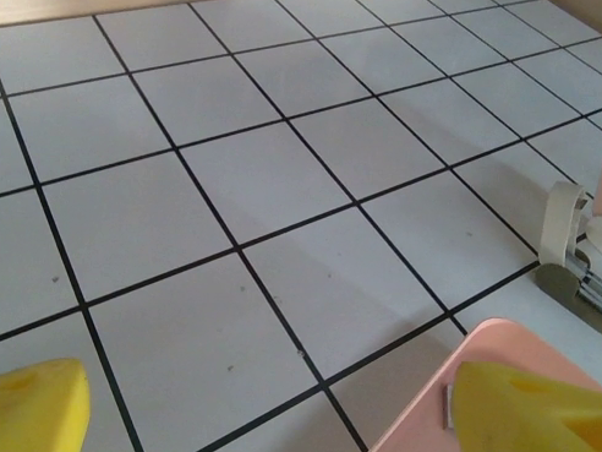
Operator: Compare the depth of the spot at pixel (335, 194) and the spot at pixel (1, 398). Which is farther?
Robot: That would be the spot at pixel (335, 194).
Operator: Compare the depth of the spot at pixel (353, 168) and the spot at pixel (383, 435). Which is farther?
Robot: That would be the spot at pixel (353, 168).
Operator: Compare the depth of the spot at pixel (421, 34) and the spot at pixel (481, 306). Which is farther?
Robot: That would be the spot at pixel (421, 34).
Operator: I'd like to know the distance between the spot at pixel (353, 168) and the spot at pixel (335, 194). In inches, please.
Robot: They're about 1.3 in apart.
Operator: Find the depth of the spot at pixel (367, 237). In inches, please.
Robot: It's about 13.6 in away.
